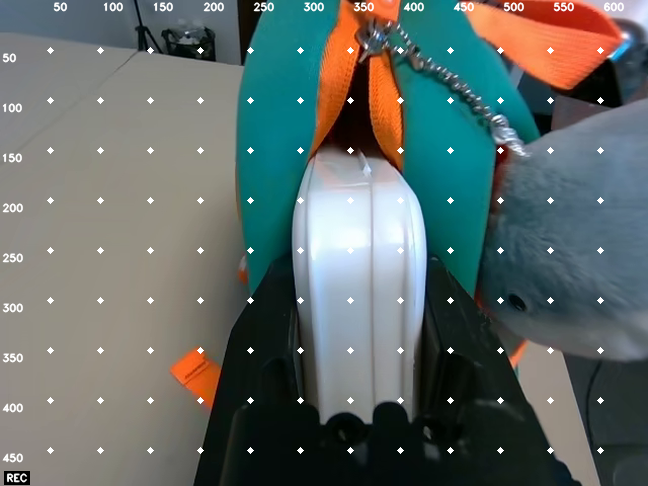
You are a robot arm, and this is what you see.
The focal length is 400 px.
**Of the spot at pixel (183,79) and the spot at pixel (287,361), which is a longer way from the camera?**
spot at pixel (183,79)

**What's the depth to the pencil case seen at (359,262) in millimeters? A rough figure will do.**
87

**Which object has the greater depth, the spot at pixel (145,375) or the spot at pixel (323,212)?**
spot at pixel (145,375)

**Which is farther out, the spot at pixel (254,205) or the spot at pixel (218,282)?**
spot at pixel (218,282)

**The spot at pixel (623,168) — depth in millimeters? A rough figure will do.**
97

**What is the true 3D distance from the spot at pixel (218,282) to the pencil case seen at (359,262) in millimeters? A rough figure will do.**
276

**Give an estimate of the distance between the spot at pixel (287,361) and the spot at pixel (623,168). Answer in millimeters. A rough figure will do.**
92

